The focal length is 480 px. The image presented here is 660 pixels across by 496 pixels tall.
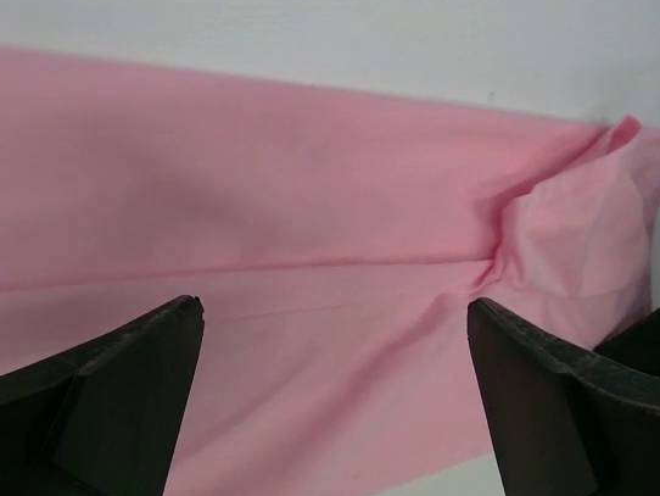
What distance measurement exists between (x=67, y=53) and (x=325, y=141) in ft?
0.34

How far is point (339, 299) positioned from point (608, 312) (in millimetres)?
238

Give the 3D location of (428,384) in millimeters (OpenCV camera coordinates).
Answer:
(55, 76, 263)

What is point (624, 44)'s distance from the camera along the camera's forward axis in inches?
12.95

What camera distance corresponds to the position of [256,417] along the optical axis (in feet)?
0.72

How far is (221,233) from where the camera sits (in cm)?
20.0

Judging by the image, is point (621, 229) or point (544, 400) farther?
point (621, 229)

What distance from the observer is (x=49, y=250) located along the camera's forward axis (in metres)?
0.18

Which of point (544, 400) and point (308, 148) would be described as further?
point (308, 148)

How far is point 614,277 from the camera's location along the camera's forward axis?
0.34 metres

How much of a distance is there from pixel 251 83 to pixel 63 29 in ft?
0.22

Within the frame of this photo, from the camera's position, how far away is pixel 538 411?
0.09 m

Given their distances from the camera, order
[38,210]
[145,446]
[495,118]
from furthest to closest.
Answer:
[495,118] → [38,210] → [145,446]

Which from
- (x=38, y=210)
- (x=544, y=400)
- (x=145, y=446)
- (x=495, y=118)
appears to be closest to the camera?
(x=544, y=400)

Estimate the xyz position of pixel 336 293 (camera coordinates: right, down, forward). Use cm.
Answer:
(0.3, 2.1, 22.7)

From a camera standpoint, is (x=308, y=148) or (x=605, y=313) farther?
(x=605, y=313)

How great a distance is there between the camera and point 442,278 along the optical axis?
0.26m

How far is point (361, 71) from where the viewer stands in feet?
0.74

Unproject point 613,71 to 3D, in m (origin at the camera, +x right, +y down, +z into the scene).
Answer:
(0.201, -0.125, 0.326)

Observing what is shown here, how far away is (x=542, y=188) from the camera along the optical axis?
11.41 inches

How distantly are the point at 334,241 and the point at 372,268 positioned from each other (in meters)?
0.03

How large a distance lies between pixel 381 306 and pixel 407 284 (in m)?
0.02

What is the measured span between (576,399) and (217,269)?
154mm
